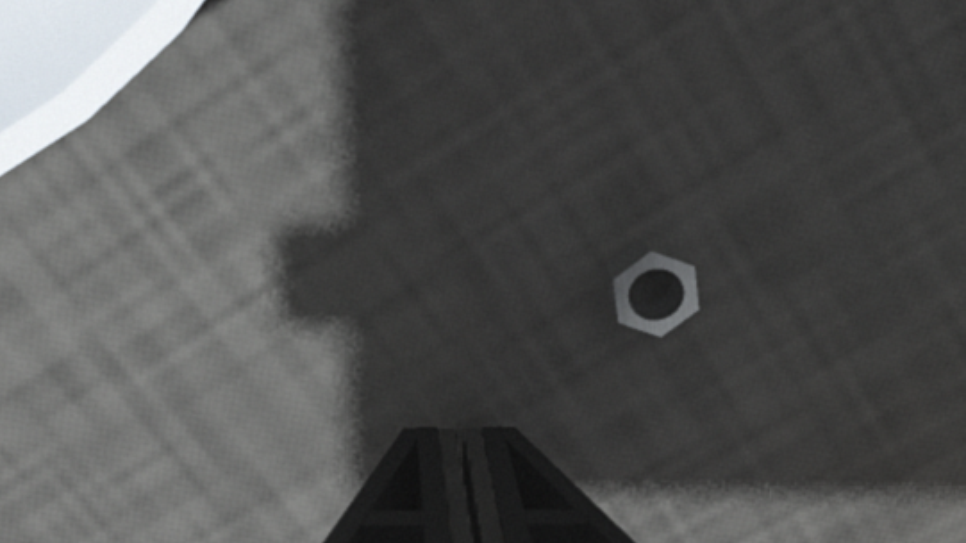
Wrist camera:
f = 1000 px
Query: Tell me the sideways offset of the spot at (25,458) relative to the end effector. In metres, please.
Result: Roughly 0.056m left.
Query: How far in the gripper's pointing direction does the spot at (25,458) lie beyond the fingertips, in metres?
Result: 0.005m more.
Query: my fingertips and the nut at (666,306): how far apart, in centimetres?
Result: Close to 3.3cm.
